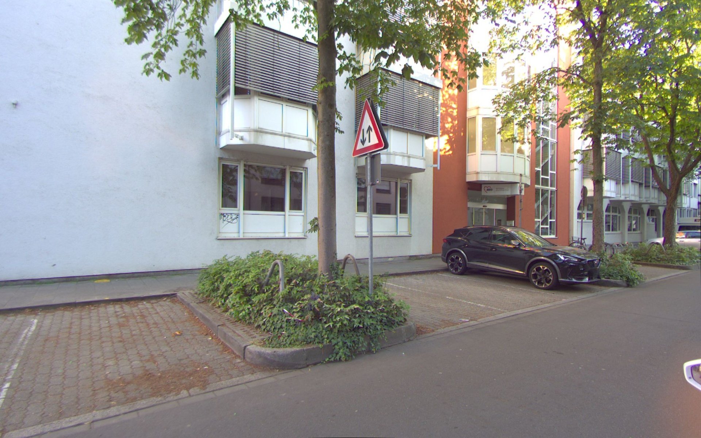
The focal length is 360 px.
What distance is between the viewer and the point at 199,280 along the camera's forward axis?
21.3 ft

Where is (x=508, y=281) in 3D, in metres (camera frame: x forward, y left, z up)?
(9.70, -4.19, -1.54)

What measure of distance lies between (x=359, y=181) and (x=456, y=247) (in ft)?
24.5

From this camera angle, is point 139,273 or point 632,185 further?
point 632,185

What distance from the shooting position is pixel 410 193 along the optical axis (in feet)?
46.6

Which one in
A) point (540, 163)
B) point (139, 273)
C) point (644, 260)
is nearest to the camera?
point (139, 273)

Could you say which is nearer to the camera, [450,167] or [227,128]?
[227,128]

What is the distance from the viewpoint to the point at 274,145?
31.8 ft

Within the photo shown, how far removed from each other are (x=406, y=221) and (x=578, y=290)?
21.7 ft

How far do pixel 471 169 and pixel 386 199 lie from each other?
162 inches

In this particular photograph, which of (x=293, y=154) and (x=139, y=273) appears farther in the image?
(x=293, y=154)

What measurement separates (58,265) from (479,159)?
1517 centimetres

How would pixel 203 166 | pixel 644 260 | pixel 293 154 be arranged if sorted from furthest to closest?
1. pixel 644 260
2. pixel 293 154
3. pixel 203 166

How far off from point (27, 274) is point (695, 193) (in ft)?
196

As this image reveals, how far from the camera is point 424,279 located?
32.1 feet

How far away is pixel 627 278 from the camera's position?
32.7ft

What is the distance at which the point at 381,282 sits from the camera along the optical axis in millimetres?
8967

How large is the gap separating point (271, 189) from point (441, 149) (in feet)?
24.8

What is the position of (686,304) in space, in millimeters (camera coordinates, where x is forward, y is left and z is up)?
(6976, -6466, -1554)

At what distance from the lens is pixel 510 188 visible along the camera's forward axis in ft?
55.5

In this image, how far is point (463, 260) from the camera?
1110cm

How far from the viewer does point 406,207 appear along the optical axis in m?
14.2

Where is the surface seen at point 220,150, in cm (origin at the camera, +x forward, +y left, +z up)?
(979, 362, 185)
